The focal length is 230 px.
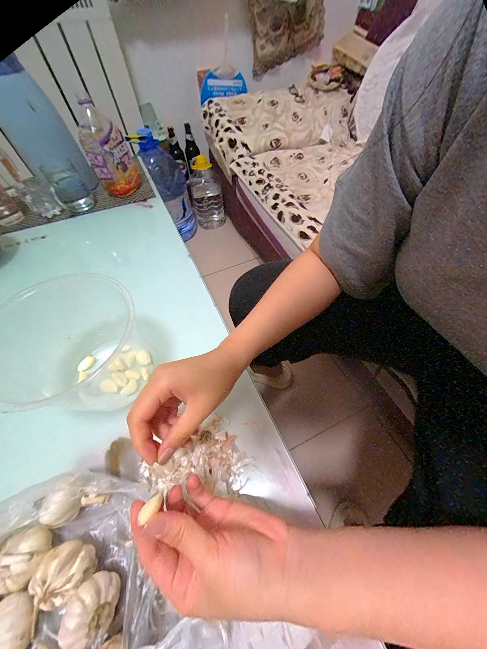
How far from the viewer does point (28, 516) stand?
218 millimetres

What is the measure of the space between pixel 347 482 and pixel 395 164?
74.7 cm

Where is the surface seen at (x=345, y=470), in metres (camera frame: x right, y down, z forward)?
(0.292, 0.422, 0.656)

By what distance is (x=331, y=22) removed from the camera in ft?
3.372

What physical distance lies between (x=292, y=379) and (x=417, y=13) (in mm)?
1325

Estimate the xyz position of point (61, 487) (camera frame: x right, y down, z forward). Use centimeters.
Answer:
(-18.9, 17.0, 23.6)

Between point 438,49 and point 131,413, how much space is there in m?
0.351

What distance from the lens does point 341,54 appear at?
1.109m

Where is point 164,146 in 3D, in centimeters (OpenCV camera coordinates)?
(-36.4, -82.3, 105.2)

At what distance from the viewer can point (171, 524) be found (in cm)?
16.4

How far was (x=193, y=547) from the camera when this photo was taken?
16.1 centimetres

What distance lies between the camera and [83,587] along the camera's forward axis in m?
0.206

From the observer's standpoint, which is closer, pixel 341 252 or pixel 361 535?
pixel 361 535

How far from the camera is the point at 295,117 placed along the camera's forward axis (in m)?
0.977

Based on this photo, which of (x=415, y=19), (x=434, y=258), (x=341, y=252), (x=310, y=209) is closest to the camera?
(x=434, y=258)

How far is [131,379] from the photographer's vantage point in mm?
331

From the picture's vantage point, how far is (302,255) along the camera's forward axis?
0.356 metres

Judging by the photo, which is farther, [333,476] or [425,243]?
[333,476]

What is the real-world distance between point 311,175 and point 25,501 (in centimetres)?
105.1

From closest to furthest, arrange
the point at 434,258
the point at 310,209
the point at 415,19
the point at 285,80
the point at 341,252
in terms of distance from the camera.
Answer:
the point at 434,258, the point at 341,252, the point at 310,209, the point at 415,19, the point at 285,80

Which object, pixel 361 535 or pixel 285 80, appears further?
pixel 285 80

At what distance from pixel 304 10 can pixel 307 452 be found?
5.658 feet

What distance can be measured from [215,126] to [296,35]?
1.928 feet
